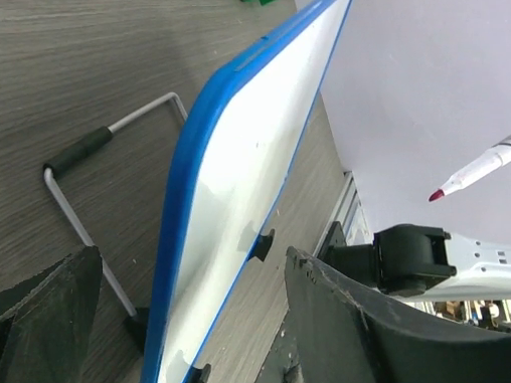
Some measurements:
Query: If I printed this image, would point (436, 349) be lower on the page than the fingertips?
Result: yes
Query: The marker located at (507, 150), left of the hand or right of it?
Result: right
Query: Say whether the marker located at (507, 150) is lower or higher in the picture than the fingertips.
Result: higher
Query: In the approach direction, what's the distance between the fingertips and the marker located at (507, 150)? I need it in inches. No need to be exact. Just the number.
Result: 2
